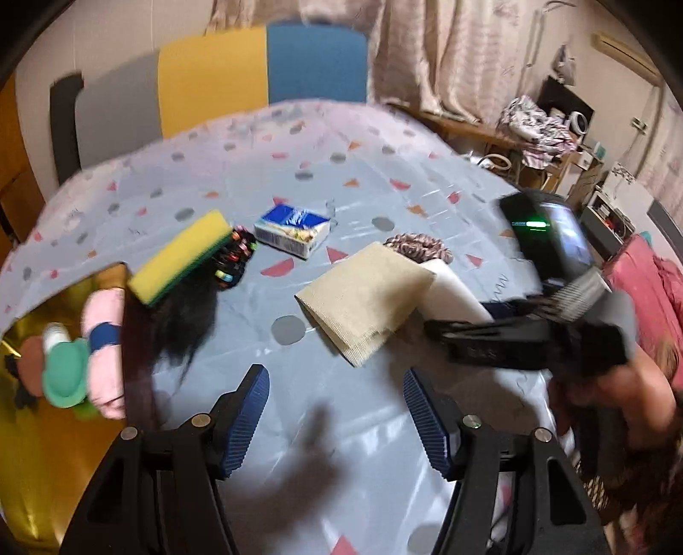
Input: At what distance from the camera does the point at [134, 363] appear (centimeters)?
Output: 14.6
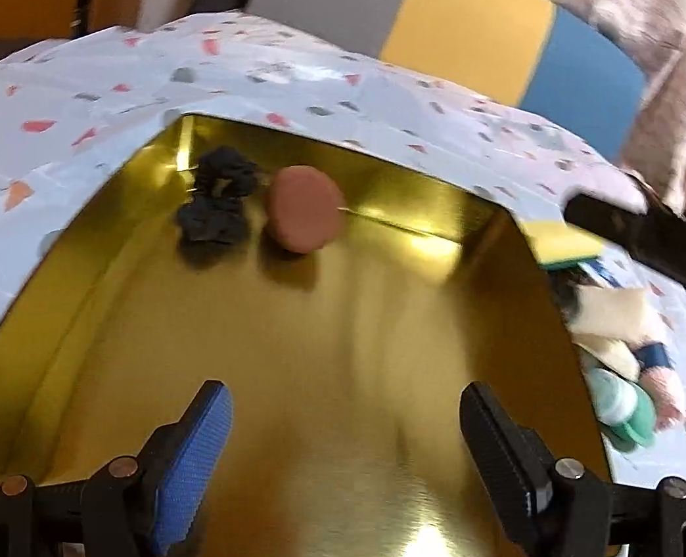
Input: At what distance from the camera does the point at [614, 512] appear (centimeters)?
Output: 5.9
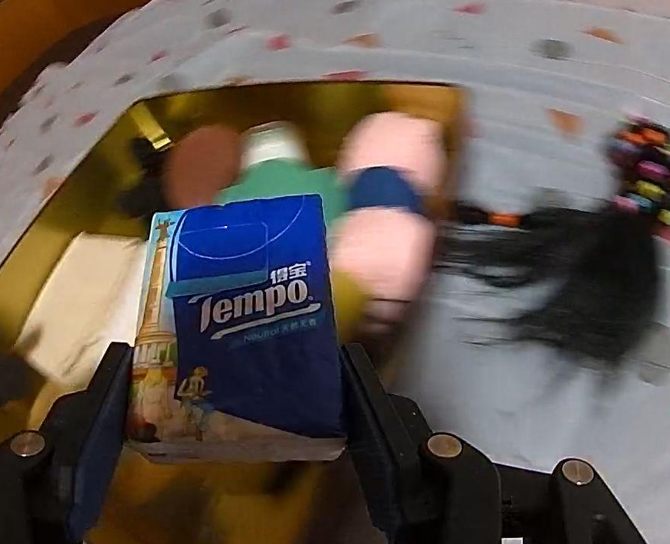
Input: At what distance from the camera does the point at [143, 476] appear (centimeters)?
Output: 21.4
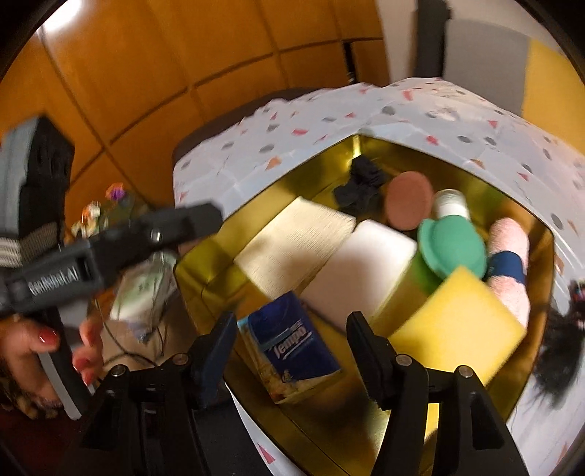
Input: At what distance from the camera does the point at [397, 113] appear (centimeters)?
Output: 36.3
